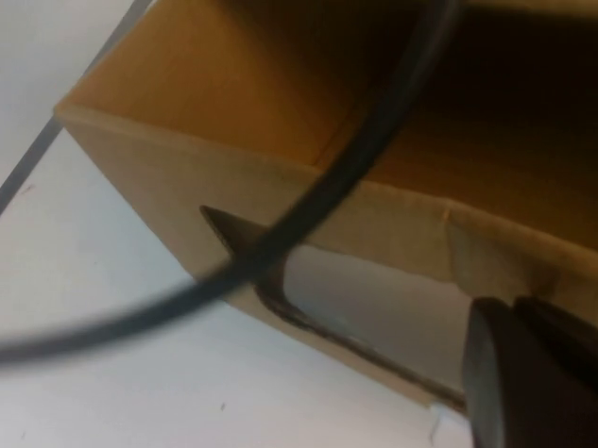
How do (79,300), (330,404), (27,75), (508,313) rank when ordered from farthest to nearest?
1. (27,75)
2. (79,300)
3. (330,404)
4. (508,313)

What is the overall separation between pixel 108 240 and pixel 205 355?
0.151 metres

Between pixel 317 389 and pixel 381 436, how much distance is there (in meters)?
0.049

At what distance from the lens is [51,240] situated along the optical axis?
0.506m

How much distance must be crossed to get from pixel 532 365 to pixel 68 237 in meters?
0.488

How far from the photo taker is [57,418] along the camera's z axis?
404 mm

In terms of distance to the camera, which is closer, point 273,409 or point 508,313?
point 508,313

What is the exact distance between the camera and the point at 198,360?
1.310 ft

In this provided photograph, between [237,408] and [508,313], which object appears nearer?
[508,313]

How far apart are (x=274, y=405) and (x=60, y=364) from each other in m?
0.174

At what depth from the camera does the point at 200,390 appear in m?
0.387

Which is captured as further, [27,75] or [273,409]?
[27,75]

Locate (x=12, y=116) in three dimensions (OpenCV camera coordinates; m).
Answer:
(-0.300, -0.113, 0.601)

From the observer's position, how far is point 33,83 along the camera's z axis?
622 mm

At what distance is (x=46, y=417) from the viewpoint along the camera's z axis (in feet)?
1.333

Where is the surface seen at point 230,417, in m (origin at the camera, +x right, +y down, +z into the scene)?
(-0.045, 0.126, 0.371)

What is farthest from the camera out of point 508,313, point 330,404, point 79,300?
point 79,300

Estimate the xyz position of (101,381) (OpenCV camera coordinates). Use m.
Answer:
(-0.142, 0.114, 0.411)

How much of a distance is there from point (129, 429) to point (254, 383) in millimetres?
91

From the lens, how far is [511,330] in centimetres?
9.0

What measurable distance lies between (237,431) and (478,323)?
29.2cm

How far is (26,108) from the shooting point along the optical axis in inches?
23.65

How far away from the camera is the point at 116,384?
0.407 metres
